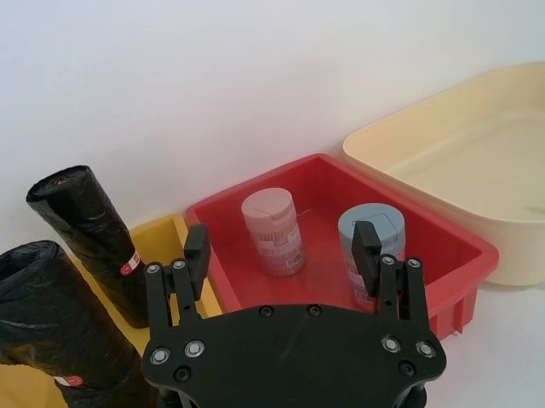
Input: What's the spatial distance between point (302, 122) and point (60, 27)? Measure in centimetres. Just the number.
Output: 25.6
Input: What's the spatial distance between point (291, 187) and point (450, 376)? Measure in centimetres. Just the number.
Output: 25.6
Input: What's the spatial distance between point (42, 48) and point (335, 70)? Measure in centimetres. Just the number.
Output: 30.1
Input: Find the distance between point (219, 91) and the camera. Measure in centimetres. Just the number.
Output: 35.0
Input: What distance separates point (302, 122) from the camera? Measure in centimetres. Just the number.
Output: 41.0
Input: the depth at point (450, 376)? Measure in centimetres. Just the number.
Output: 23.1
